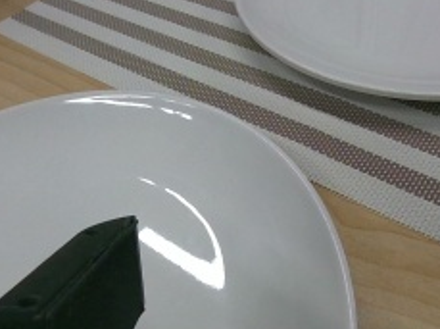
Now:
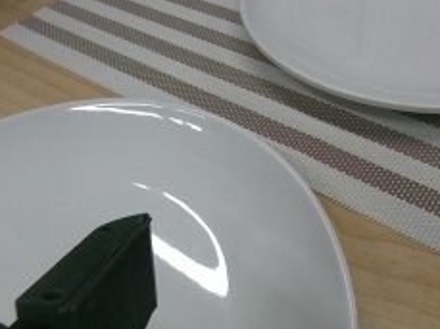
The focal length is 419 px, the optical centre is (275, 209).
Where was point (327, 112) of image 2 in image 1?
[324, 102]
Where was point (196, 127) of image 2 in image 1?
[191, 118]
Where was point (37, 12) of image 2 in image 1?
[30, 6]
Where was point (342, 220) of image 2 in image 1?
[340, 210]
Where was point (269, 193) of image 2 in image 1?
[266, 183]
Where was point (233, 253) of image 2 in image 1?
[231, 247]
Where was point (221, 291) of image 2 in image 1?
[218, 284]
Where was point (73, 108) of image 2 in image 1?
[66, 101]
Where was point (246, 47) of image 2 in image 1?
[242, 37]
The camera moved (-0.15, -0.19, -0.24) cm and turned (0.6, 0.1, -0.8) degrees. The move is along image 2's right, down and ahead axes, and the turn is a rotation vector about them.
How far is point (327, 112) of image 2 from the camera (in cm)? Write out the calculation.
Same point in image 1: (324, 102)
Lens distortion: small
Corrected for the turn = (324, 102) rotated by (-0.6, -0.1, 0.8) degrees = (325, 107)
Shift in y = 107 − 112 = -5 px, too small to triangulate
Depth ≈ 20.1 cm
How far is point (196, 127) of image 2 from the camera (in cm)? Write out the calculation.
Same point in image 1: (191, 118)
Lens distortion: small
Corrected for the turn = (191, 118) rotated by (-0.6, -0.1, 0.8) degrees = (192, 121)
Shift in y = 121 − 127 = -6 px, too small to triangulate
Depth ≈ 17.0 cm
